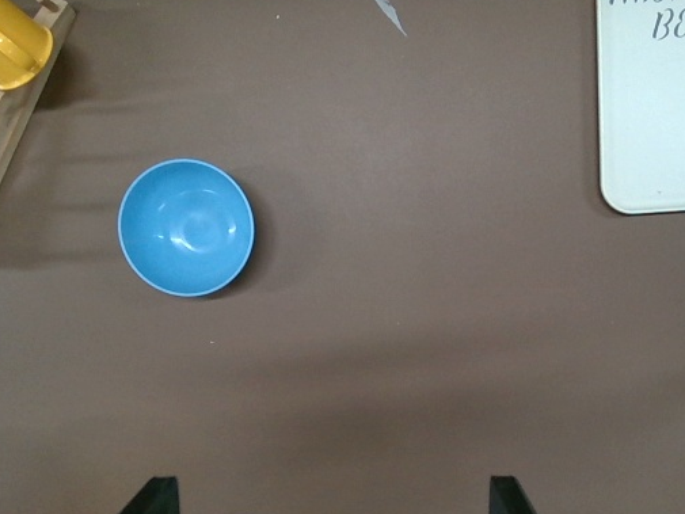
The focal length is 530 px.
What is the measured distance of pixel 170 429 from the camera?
584 mm

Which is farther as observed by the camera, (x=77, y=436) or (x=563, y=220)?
(x=77, y=436)

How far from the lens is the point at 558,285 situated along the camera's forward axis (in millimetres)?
553

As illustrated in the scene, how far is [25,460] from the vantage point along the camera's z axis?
595mm

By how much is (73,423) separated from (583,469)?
1.881 feet

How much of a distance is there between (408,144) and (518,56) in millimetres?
145

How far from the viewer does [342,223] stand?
564mm

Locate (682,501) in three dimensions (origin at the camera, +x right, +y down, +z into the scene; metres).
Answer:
(0.383, 0.274, 0.552)

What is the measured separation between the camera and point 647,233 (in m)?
0.546

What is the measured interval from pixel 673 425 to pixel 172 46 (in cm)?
67.7

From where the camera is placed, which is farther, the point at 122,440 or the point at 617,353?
the point at 122,440

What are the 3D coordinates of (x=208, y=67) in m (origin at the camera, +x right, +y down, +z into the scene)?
(-0.139, -0.197, 0.567)

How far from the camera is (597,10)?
54.2 centimetres

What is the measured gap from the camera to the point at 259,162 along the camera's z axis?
56.7cm

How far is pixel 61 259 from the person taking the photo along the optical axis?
22.98 inches

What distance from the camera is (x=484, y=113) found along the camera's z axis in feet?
1.810

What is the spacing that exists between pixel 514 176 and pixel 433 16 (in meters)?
0.185

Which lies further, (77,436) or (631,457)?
(77,436)

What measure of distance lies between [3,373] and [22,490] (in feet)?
0.446

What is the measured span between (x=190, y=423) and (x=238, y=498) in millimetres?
101

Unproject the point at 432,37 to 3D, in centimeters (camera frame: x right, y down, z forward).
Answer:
(9.3, -22.7, 55.2)
